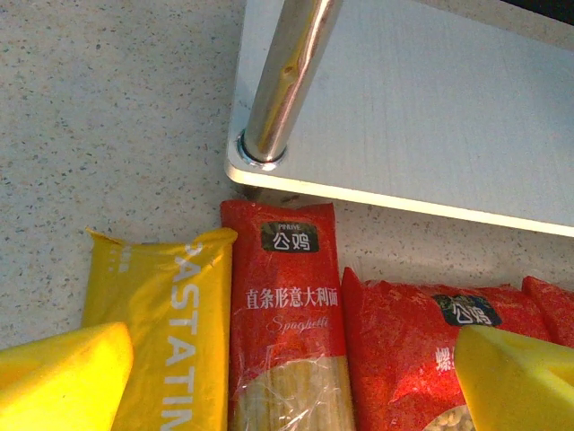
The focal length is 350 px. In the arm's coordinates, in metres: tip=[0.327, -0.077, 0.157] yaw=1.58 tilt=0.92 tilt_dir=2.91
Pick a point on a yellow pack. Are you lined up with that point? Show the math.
Yellow pack: pixel (168, 291)
Going straight down, the gripper lands at: (228, 355)
Error right in the picture ≈ -0.038 m
Error up in the picture ≈ 0.033 m
Picture right, in the arm's axes = (cos(yaw), sin(yaw)) = (cos(1.58), sin(1.58)) = (-0.009, 1.000)
Picture up, in the arm's axes = (-sin(yaw), cos(yaw)) = (-1.000, -0.009)
Move = error right · picture right + error up · picture up = -0.038 · (-0.009, 1.000) + 0.033 · (-1.000, -0.009) = (-0.033, -0.038) m
Target = tip + move = (0.327, -0.077) + (-0.033, -0.038) = (0.294, -0.115) m
Length of the move = √((-0.033)² + (-0.038)²) = 0.050 m
Lined up (within 0.02 m)? 0.050 ≥ 0.02, so no
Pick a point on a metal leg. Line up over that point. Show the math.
Metal leg: pixel (306, 22)
Going straight down, the gripper lands at: (228, 355)
Error right in the picture ≈ 0.001 m
Error up in the picture ≈ 0.108 m
Picture right, in the arm's axes = (cos(yaw), sin(yaw)) = (cos(1.58), sin(1.58)) = (-0.009, 1.000)
Picture up, in the arm's axes = (-sin(yaw), cos(yaw)) = (-1.000, -0.009)
Move = error right · picture right + error up · picture up = 0.001 · (-0.009, 1.000) + 0.108 · (-1.000, -0.009) = (-0.108, 0.000) m
Target = tip + move = (0.327, -0.077) + (-0.108, 0.000) = (0.219, -0.077) m
Length of the move = √((-0.108)² + 0.000²) = 0.108 m
Lined up before the move (within 0.02 m)? 0.108 ≥ 0.02, so no
